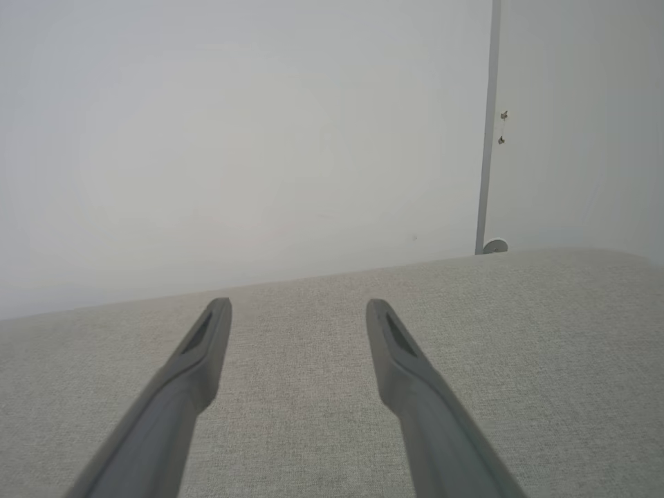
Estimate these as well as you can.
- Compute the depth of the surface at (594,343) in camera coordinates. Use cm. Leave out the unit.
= 27.9
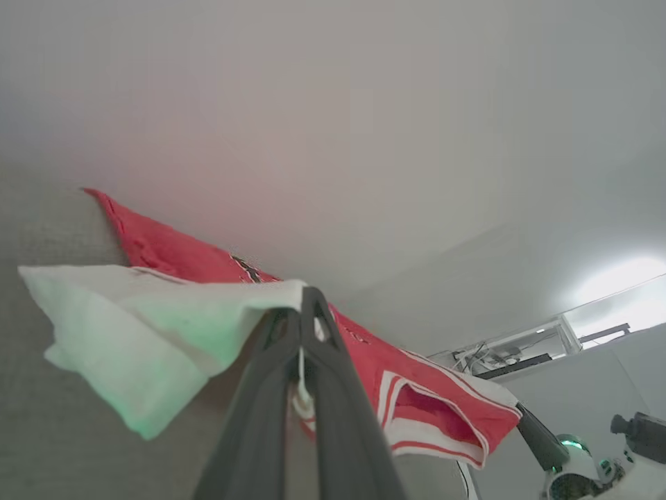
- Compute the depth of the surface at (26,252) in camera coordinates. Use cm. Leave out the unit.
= 17.5
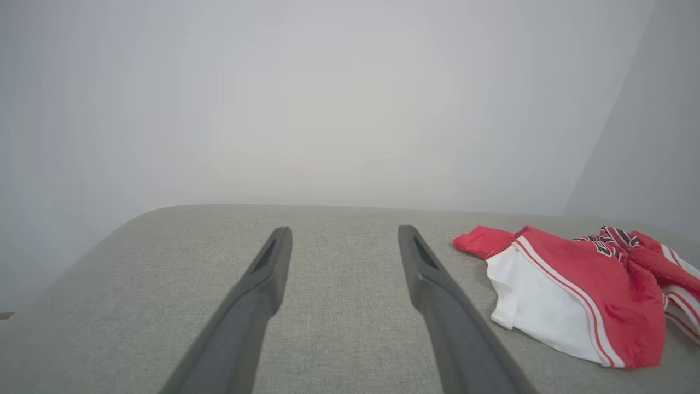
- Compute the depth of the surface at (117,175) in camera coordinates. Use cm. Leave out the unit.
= 60.6
